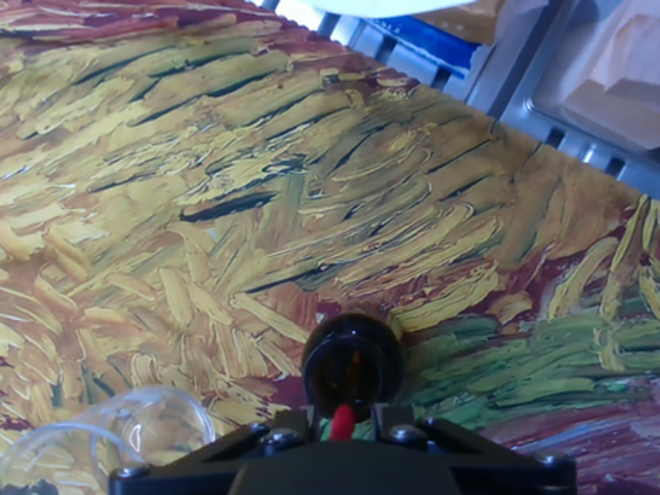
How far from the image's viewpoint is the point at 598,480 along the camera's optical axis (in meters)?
0.39

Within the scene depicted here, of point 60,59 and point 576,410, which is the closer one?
point 576,410

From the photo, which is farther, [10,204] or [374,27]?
[10,204]

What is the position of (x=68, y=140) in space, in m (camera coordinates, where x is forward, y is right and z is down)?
(0.430, -0.171, -0.071)

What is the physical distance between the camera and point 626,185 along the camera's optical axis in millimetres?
386

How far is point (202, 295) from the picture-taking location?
16.48 inches

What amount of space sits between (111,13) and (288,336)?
239mm

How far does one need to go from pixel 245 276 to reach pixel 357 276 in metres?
0.07

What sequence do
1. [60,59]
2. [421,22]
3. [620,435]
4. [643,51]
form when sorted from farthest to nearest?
[60,59], [620,435], [421,22], [643,51]

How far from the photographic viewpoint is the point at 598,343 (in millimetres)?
389

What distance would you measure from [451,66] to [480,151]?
0.06 metres

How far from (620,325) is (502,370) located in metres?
0.08

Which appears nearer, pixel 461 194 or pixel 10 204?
pixel 461 194

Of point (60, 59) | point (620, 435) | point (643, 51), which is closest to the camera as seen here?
point (643, 51)

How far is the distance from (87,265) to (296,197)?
5.68 inches

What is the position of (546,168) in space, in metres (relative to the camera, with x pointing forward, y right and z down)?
(0.392, 0.134, -0.049)

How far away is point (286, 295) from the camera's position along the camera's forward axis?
0.41m

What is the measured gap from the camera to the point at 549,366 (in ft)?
1.29

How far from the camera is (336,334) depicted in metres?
0.31

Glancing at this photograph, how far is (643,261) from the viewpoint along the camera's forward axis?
0.39 m

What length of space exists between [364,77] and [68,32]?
19.6 centimetres

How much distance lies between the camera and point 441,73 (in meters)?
0.40

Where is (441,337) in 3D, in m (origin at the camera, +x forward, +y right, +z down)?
(0.400, 0.070, 0.057)
